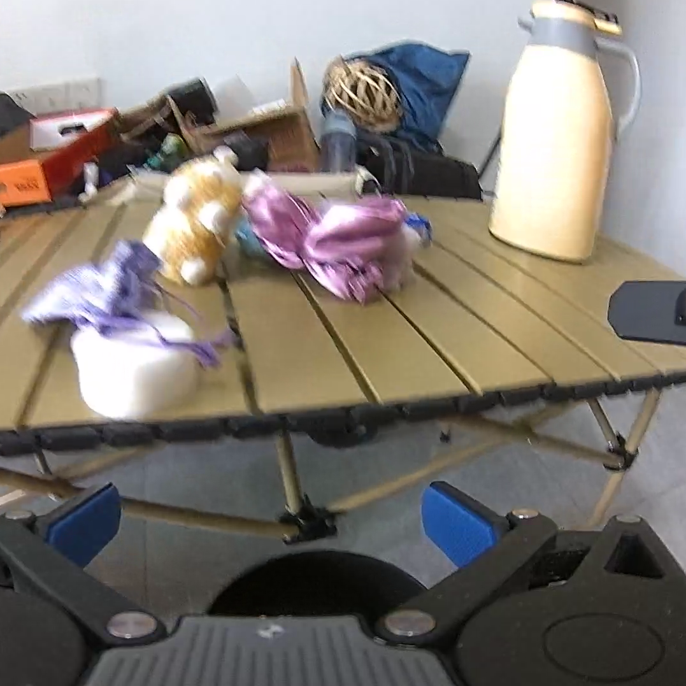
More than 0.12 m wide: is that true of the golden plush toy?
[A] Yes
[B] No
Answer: B
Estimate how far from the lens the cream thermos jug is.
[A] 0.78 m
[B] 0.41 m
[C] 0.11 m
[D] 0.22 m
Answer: B
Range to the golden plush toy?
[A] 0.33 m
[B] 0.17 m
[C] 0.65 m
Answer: A
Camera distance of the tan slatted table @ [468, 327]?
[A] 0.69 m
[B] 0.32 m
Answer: B
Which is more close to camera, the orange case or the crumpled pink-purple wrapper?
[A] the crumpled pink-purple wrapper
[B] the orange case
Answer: A
